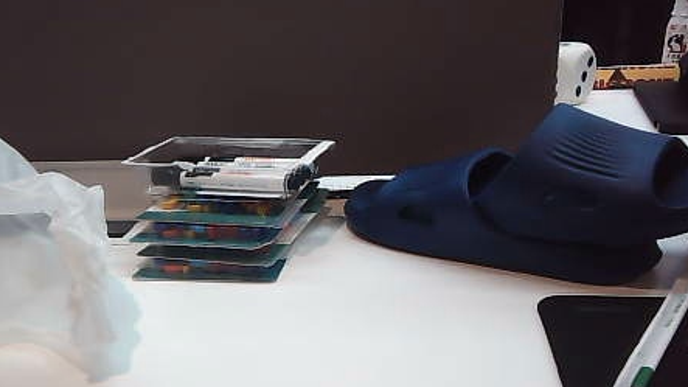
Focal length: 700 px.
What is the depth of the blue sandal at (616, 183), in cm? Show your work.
Actual span ≈ 9.3 cm
Edge pixels: (598, 243), (633, 129)
Span in the image = sqrt((633 - 598)^2 + (243 - 129)^2) = 119 px
Distance = focal length * actual span / span in the image = 700 * 9.3 / 119 = 54.7 cm
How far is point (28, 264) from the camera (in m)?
0.627
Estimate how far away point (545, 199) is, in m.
0.531
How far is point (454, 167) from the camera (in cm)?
60.9
